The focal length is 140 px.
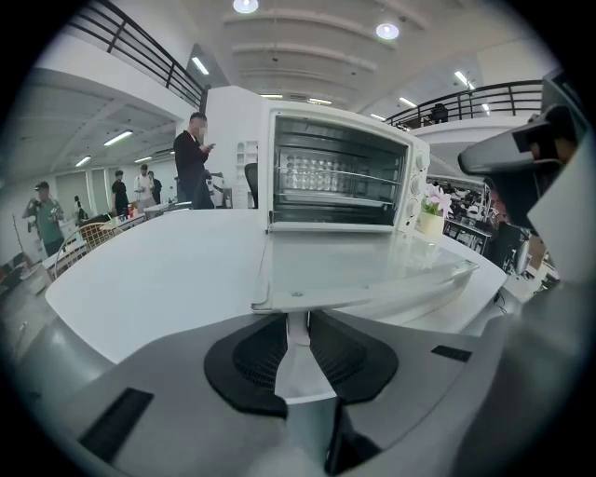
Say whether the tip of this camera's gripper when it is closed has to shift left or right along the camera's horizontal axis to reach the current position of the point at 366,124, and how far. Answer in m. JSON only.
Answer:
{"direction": "right", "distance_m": 0.134}

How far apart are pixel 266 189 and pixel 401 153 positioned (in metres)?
0.350

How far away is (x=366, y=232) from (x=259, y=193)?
0.257 metres

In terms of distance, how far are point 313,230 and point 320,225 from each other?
0.061ft

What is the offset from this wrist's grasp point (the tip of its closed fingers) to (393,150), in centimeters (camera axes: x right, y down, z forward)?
(24.7, -28.5, 18.0)

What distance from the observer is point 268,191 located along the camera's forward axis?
0.839 ft

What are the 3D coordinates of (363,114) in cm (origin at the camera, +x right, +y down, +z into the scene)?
(363.5, -674.9, 567.2)

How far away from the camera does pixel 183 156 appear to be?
121.3 centimetres

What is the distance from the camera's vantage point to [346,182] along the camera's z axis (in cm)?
50.5

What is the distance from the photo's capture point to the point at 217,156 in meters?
3.091

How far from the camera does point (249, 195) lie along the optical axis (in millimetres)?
3509

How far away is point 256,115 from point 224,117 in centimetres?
85.3

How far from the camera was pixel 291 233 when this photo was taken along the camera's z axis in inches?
11.47

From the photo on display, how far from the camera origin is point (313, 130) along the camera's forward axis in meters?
0.260

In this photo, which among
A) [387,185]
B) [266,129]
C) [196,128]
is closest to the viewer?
[266,129]

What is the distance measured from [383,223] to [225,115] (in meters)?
4.507

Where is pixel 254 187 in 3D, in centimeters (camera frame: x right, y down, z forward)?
(-38.4, -46.3, 121.2)

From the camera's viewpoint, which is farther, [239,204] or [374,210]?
[239,204]

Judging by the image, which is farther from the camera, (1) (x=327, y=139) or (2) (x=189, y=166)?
(2) (x=189, y=166)

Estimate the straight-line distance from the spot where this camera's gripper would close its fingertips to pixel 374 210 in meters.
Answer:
0.345

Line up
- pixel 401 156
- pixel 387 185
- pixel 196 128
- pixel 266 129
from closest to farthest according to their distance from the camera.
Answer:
1. pixel 266 129
2. pixel 401 156
3. pixel 387 185
4. pixel 196 128

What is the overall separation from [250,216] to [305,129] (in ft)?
1.097

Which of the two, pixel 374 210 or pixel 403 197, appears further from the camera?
pixel 374 210

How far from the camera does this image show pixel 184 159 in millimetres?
1232

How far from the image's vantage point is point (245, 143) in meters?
3.085

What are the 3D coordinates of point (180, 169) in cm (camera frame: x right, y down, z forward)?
(-137.4, -81.8, 126.9)
